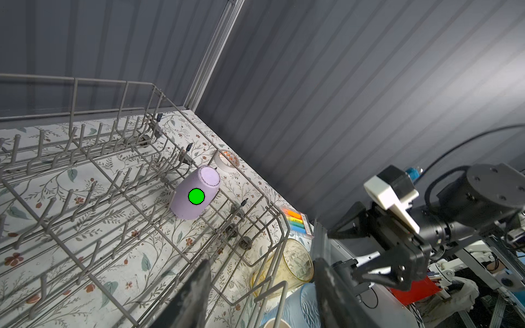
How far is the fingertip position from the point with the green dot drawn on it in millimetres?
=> Approximately 304 mm.
